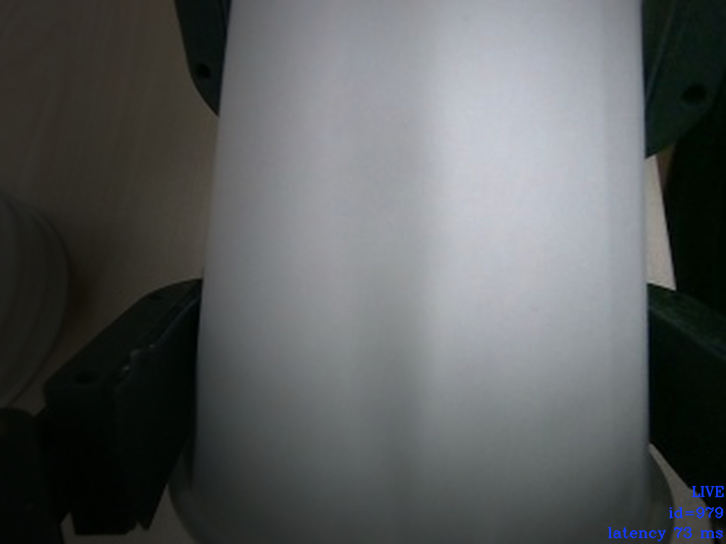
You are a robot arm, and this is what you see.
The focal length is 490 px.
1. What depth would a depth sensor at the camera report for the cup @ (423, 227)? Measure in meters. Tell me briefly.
Maybe 0.055 metres.
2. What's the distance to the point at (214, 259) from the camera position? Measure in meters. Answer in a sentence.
I'd say 0.070 metres.
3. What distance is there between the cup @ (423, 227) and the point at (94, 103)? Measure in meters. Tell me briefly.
About 0.187 metres apart.
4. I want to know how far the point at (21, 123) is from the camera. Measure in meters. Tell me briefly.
0.190 metres from the camera.
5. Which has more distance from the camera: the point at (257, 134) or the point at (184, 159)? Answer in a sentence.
The point at (184, 159), it's more distant.
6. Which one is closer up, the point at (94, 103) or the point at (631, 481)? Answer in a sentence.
The closer one is the point at (631, 481).
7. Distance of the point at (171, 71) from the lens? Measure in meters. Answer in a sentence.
It's roughly 0.194 metres from the lens.
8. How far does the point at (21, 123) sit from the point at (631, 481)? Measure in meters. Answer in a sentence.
It comes to 0.228 metres.
